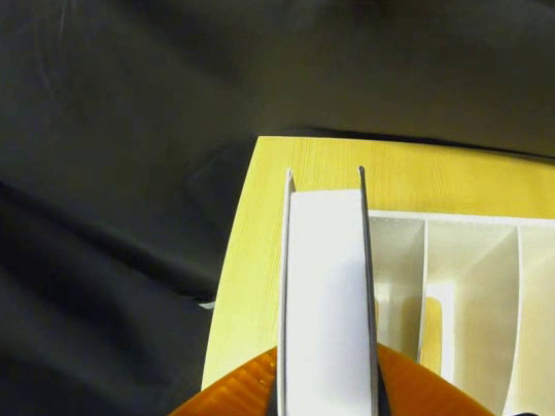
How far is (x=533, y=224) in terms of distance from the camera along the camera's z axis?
8.48 inches

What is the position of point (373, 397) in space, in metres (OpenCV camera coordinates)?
(0.030, 0.073, 0.091)

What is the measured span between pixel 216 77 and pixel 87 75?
160 millimetres

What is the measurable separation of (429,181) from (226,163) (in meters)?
0.322

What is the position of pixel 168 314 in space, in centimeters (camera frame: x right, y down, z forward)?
(-24.5, 25.8, 65.8)

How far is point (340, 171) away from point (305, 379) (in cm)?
41.2

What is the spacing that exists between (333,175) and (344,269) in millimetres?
371

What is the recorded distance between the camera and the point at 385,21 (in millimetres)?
253

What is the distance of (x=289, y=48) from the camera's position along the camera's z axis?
321mm

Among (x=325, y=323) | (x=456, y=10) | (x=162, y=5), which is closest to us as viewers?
(x=325, y=323)

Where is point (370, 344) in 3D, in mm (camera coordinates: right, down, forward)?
(32, 56, 106)

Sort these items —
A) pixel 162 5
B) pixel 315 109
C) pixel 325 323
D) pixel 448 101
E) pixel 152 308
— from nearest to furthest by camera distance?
1. pixel 325 323
2. pixel 162 5
3. pixel 448 101
4. pixel 315 109
5. pixel 152 308

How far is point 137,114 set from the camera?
37.8 centimetres

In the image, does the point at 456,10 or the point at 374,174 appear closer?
the point at 456,10

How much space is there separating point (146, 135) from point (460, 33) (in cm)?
39.3

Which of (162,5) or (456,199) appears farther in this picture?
(456,199)

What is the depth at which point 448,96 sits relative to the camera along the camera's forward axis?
33.4cm

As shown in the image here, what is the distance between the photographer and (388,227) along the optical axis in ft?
0.830

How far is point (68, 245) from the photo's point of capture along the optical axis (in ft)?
1.462

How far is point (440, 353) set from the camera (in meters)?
0.319

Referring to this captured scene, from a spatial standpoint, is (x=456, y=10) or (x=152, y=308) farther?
(x=152, y=308)

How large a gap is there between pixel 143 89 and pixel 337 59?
0.755 feet

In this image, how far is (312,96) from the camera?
401mm
